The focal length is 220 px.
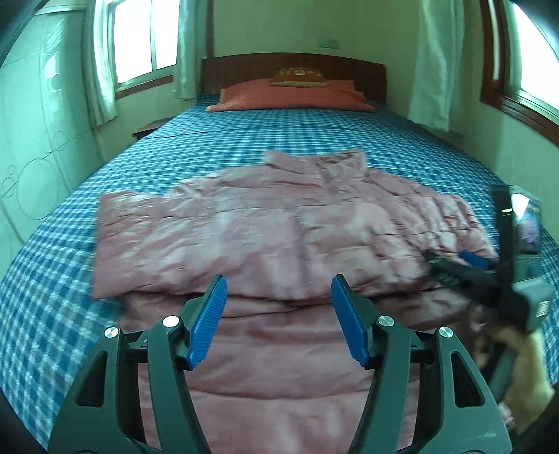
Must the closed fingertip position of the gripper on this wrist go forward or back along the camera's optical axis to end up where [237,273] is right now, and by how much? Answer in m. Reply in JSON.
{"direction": "forward", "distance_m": 0.055}

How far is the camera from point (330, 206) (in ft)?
0.90

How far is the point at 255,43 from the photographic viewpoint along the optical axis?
3.937 ft

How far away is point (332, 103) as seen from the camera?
105.5 centimetres

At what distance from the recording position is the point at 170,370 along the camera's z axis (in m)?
0.05

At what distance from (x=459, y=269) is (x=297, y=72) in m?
1.34

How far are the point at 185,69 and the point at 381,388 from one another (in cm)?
171.9

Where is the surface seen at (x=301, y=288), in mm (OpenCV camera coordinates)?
(19, 52, 178)

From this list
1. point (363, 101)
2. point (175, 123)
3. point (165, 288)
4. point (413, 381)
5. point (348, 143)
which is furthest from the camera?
point (363, 101)

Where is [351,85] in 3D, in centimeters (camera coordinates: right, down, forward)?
(49.2, -96.9, 120.0)

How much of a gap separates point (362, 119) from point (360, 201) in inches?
31.89

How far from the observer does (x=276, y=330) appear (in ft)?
0.51

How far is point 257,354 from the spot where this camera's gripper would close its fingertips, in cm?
6.2

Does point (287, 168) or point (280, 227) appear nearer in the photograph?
point (280, 227)

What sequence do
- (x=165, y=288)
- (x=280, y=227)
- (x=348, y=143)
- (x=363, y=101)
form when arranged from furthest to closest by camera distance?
(x=363, y=101) → (x=348, y=143) → (x=280, y=227) → (x=165, y=288)

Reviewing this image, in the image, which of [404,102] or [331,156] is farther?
[404,102]

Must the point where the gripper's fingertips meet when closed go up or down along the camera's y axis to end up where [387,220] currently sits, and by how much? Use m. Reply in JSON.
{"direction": "up", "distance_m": 0.043}

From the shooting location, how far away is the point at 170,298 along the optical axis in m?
0.18

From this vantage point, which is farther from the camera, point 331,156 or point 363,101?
point 363,101

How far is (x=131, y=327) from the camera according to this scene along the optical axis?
15.3 cm

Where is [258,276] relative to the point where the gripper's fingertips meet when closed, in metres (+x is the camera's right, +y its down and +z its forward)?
(-0.018, 0.008, 0.054)

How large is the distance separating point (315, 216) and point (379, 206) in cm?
10.2

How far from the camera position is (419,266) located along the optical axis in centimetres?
19.4

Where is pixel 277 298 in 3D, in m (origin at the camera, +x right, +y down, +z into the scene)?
(-0.001, 0.059, 0.170)

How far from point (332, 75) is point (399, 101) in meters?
0.54

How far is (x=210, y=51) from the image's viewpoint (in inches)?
47.21

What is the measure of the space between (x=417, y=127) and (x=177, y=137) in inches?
45.81
